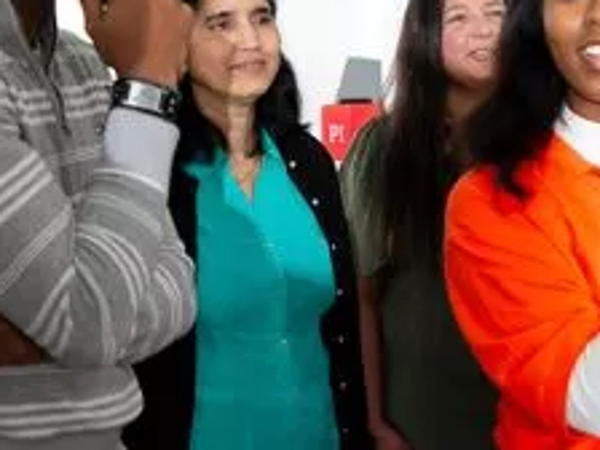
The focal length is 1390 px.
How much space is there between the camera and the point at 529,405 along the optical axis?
1536mm

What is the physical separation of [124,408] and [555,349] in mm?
475

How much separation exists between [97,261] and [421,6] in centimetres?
124

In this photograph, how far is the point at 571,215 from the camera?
5.04 ft

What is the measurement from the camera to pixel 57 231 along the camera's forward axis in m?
1.30

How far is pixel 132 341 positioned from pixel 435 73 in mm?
1170

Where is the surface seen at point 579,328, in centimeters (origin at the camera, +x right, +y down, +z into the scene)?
(30, 11, 147)

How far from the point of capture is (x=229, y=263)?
2159mm

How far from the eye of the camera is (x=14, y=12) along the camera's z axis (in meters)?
1.55

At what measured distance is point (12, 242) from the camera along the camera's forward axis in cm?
129

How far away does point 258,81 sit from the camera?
7.55 ft

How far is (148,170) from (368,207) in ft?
3.36

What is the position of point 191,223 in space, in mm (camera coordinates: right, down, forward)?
(-166, -3, 2167)

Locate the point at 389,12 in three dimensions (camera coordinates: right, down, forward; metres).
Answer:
(0.30, -0.70, 4.57)

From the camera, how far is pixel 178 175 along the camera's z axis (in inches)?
86.6

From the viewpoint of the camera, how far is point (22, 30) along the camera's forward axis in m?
1.57

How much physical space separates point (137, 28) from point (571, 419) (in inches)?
24.4
